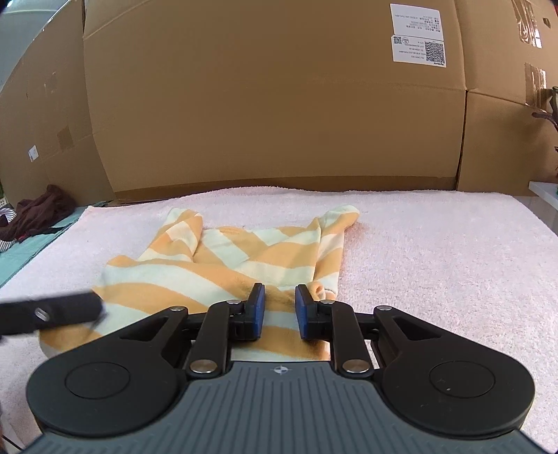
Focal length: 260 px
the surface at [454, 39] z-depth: 22.6 cm
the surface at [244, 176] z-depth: 41.7 cm
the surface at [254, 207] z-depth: 34.5 cm
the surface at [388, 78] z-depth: 28.4 cm
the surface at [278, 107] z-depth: 34.2 cm
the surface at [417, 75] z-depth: 27.1 cm
